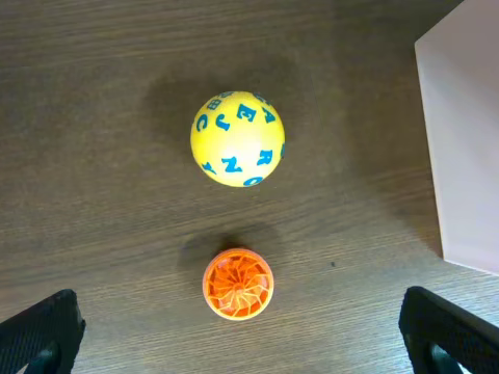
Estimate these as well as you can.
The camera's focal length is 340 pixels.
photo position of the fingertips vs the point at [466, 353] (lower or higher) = higher
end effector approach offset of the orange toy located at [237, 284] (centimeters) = 11
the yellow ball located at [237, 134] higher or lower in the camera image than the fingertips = higher
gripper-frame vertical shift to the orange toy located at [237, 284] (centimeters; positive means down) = +10
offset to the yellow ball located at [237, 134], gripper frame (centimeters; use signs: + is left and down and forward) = +0, -1, +13
